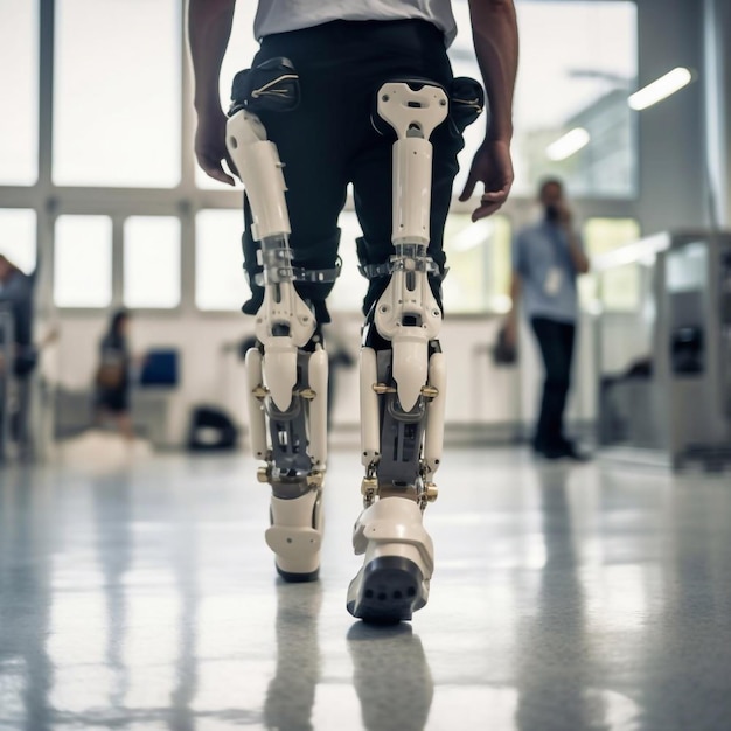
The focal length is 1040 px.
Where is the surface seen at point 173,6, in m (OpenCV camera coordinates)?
(-1.75, -3.28, 9.52)

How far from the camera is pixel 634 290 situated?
581 centimetres

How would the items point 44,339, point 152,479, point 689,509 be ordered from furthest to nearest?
point 44,339 > point 152,479 > point 689,509

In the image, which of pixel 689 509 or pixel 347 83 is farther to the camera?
pixel 689 509

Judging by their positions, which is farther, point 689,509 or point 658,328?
point 658,328

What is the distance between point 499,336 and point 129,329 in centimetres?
309

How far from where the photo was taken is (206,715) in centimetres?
102

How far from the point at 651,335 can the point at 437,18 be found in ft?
13.6

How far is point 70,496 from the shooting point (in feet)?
12.7

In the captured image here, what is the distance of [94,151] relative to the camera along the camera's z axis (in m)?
9.34

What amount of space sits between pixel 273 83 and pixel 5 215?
27.2 ft

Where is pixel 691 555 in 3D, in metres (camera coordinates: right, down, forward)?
(0.67, 0.39, 2.15)

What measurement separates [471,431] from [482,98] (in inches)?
309

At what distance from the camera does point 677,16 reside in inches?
389

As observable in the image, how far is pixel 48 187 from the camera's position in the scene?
912 centimetres

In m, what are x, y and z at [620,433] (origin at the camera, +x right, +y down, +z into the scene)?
(1.51, 0.40, 6.17)

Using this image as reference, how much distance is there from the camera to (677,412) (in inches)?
205

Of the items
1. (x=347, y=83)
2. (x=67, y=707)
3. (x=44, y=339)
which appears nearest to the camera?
(x=67, y=707)

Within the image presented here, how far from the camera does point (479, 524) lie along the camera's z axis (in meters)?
2.80

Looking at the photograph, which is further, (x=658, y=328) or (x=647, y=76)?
(x=647, y=76)

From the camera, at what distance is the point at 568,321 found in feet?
18.4

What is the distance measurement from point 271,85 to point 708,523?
1.80 meters

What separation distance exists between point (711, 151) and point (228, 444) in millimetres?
5175
